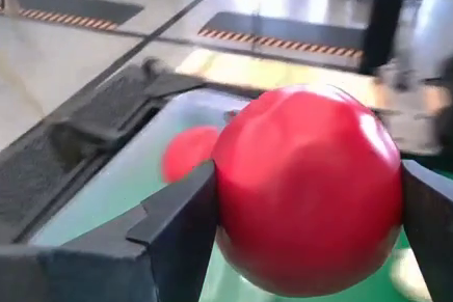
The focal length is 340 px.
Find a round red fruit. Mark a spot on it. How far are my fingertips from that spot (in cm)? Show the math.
Where the fingertips would meet: pixel (309, 183), depth ≈ 11.0 cm
Round red fruit: pixel (305, 188), depth ≈ 8.4 cm
Forward = object depth - fingertip depth = 8.4 - 11.0 = -2.6 cm
Right of the fingertips ≈ -0.3 cm
Down from the fingertips ≈ -0.3 cm
Distance = sqrt(forward^2 + right^2 + down^2) = sqrt((-2.6)^2 + (-0.3)^2 + (-0.3)^2) = 2.6 cm
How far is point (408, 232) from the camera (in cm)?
9.6
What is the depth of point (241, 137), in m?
0.095
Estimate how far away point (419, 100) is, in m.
0.439
